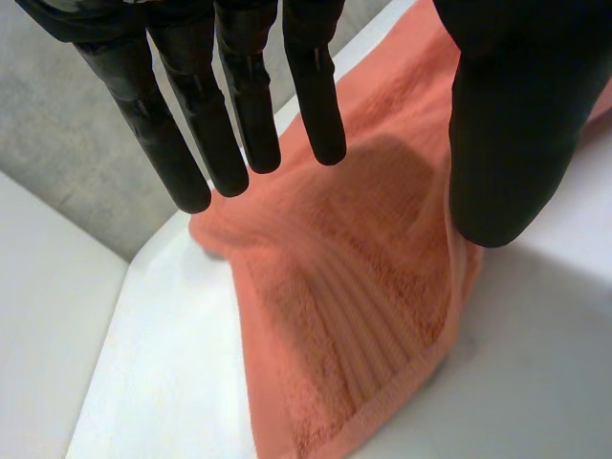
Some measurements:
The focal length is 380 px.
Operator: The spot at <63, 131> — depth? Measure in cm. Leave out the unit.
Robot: 56.2
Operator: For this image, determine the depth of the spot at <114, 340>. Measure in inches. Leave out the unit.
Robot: 15.6
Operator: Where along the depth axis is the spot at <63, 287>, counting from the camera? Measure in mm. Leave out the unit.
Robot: 457
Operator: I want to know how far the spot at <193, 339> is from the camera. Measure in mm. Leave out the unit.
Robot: 262
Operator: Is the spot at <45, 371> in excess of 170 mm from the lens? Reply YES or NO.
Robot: YES.
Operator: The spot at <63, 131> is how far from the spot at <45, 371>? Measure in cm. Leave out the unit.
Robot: 37.7
